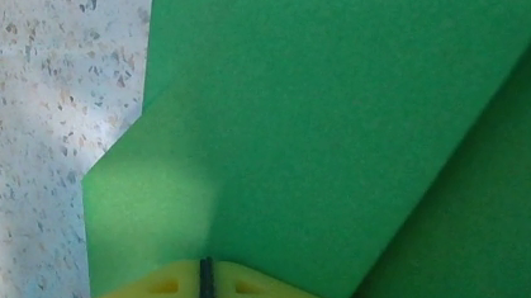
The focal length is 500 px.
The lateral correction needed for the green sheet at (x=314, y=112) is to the right.
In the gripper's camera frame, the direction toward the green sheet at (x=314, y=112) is up.
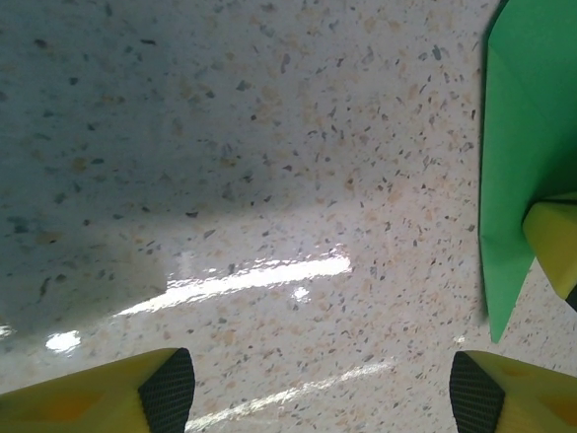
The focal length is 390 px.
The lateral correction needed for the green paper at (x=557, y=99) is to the right.
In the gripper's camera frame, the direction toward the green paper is up.
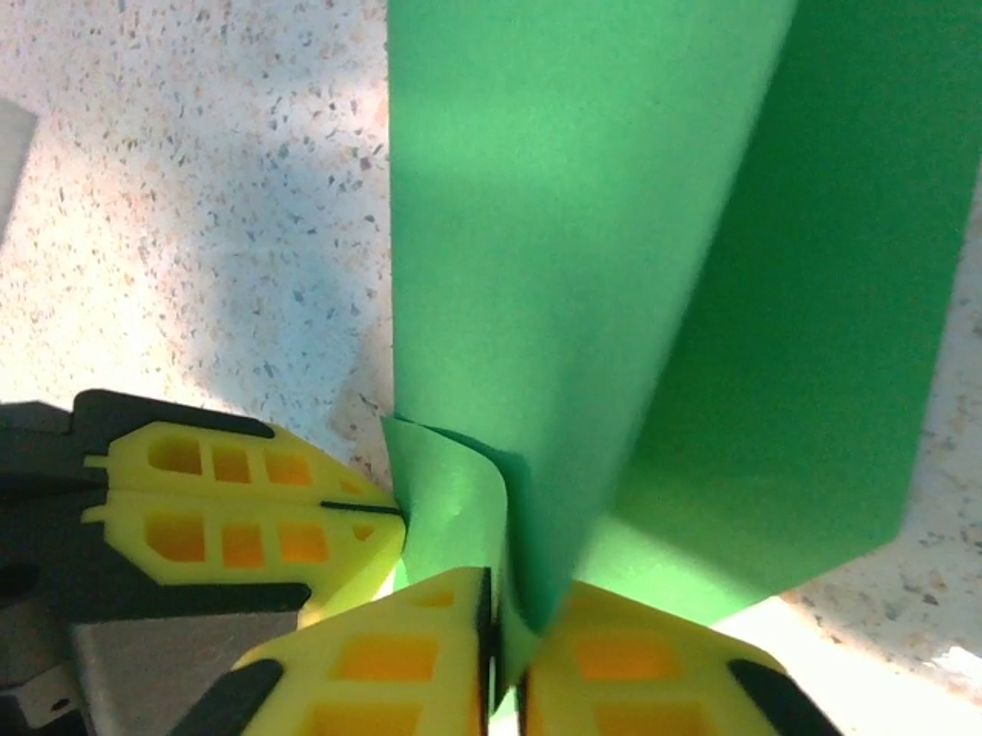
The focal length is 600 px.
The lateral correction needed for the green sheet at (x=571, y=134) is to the right.
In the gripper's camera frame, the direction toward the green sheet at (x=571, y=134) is up.
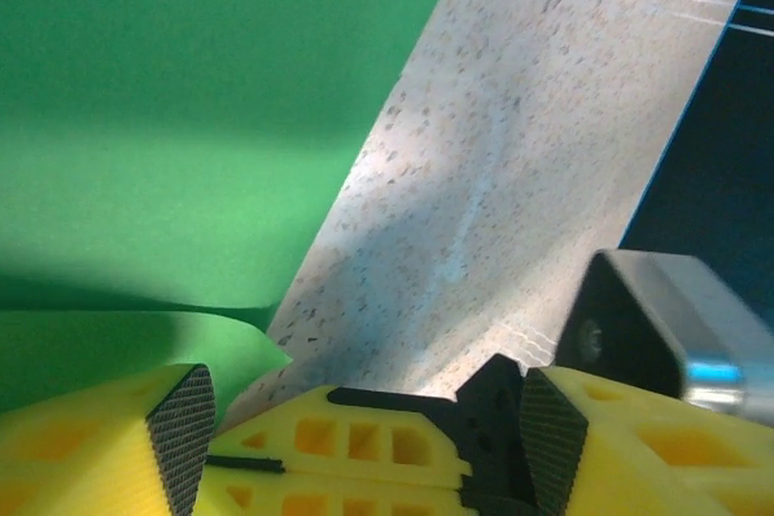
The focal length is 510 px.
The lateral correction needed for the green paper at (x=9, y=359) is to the left.
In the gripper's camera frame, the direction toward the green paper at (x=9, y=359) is up.
